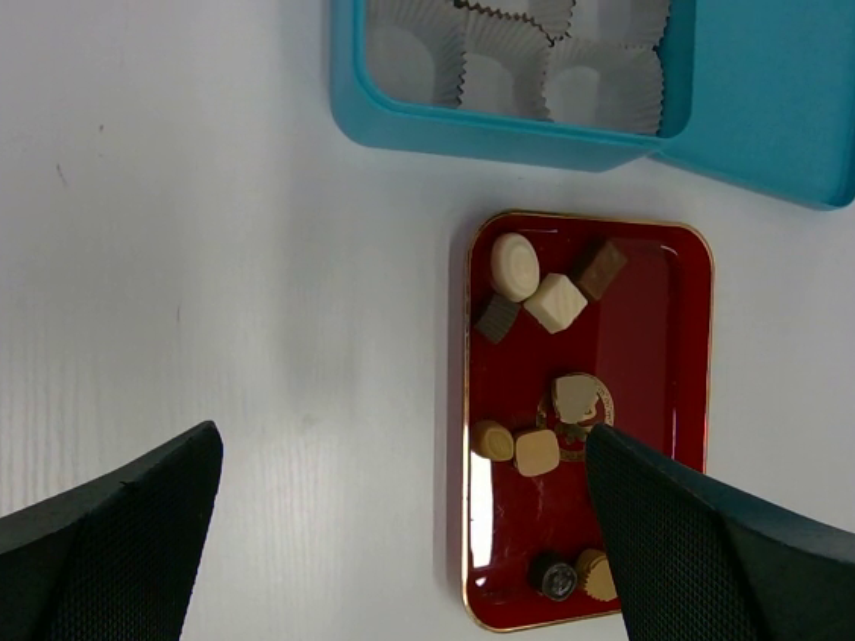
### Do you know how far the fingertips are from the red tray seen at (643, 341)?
It measures 0.274m.

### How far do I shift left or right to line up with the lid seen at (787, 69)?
Best guess: 0.259m right.

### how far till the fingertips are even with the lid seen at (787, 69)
It's 0.329m.

